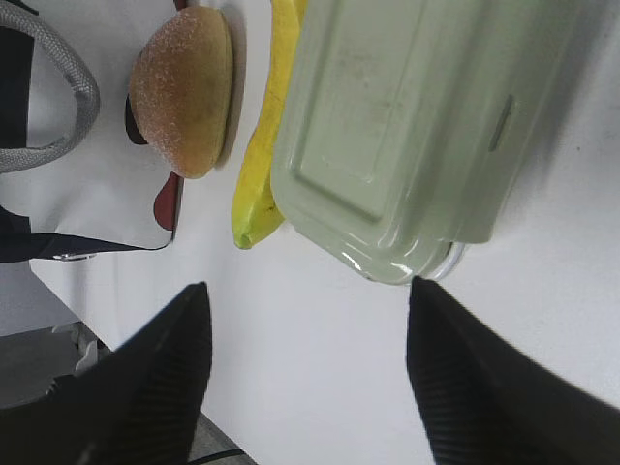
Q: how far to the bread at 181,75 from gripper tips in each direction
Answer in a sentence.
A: Move the gripper 8 cm left, 3 cm up and 22 cm forward.
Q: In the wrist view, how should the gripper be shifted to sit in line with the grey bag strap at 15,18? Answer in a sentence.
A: Shift it 16 cm left and 6 cm up.
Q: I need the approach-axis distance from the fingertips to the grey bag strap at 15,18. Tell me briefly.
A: Around 20 cm forward.
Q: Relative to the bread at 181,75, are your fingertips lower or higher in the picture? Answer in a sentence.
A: The fingertips are lower in the picture.
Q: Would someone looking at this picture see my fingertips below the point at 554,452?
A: No.
